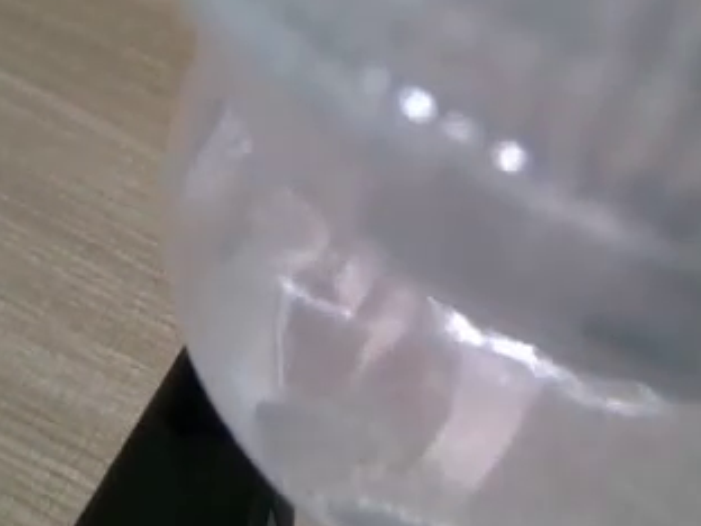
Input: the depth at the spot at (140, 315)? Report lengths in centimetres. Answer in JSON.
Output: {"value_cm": 24.1}
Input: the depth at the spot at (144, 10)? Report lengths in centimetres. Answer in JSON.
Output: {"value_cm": 28.5}
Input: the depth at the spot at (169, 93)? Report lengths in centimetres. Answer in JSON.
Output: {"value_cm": 27.0}
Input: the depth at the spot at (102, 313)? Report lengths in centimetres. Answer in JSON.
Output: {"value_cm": 24.3}
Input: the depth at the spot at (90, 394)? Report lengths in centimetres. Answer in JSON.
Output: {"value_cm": 23.4}
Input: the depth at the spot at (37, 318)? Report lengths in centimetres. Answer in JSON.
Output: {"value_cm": 24.4}
